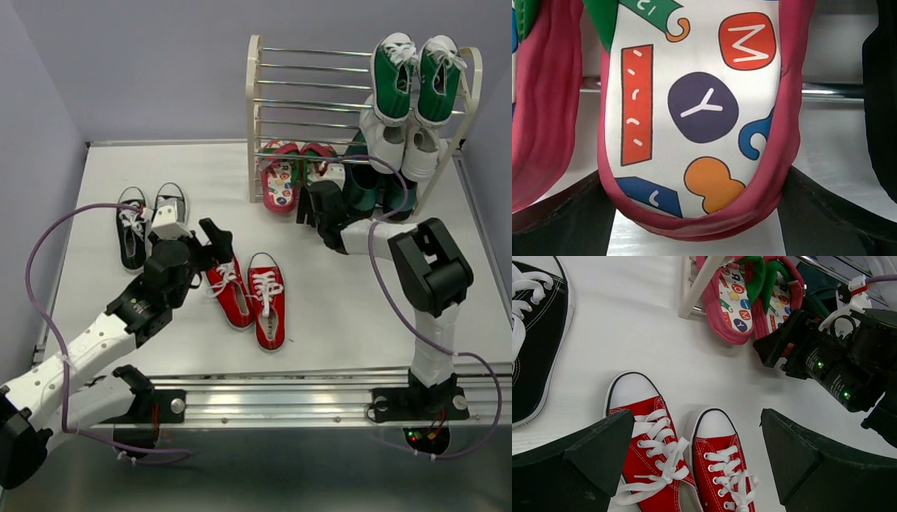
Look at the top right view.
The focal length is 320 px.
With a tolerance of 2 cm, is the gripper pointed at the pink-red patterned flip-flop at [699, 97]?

No

